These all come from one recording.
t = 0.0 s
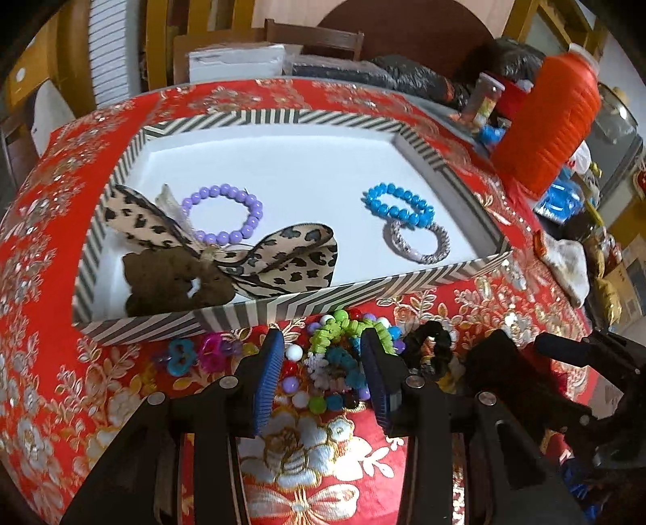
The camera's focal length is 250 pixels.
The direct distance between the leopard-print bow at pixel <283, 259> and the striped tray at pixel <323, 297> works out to 29 millimeters.
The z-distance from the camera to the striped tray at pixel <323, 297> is 126 millimeters.
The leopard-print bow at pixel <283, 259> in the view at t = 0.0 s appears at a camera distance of 130 millimeters.
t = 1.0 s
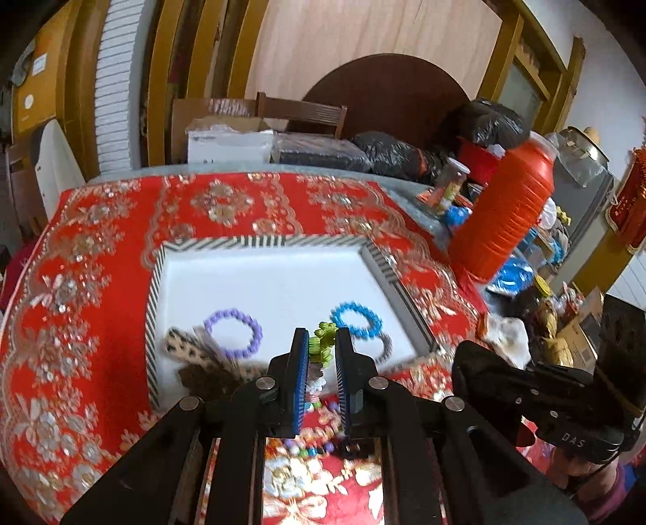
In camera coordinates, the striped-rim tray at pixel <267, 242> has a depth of 356 millimeters.
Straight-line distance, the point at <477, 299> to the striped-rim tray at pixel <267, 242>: 409 millimeters.
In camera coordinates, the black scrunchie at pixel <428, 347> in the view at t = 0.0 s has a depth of 145 millimeters.
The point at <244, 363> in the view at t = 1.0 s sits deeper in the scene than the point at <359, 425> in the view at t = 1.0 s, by 179 millimeters.
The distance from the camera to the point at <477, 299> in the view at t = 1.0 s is 427 millimeters.
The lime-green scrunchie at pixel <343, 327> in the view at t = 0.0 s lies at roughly 142 millimeters from the camera.
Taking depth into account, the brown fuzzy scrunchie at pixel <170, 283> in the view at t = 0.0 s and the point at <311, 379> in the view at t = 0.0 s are 91 millimeters apart.
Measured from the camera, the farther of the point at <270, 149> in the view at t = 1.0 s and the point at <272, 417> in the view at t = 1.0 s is the point at <270, 149> in the view at t = 1.0 s.
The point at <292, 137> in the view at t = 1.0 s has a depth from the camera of 769 millimeters.
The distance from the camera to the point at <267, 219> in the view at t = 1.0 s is 447 millimeters.
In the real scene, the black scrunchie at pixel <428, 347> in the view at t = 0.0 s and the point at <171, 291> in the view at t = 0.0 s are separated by 155 millimeters, point to point.
